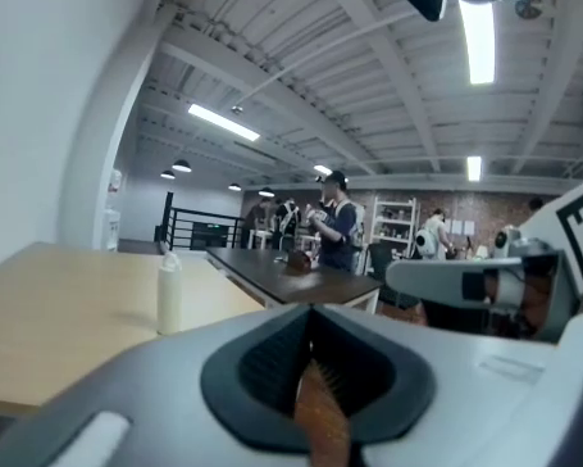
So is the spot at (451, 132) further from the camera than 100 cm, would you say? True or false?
true

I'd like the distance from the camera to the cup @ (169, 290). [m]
~0.425 m

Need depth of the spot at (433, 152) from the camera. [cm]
~276.5 cm

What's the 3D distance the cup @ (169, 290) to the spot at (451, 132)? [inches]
~158.3 in

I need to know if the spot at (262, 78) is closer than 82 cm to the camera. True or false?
false

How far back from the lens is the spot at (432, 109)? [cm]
~201.9 cm

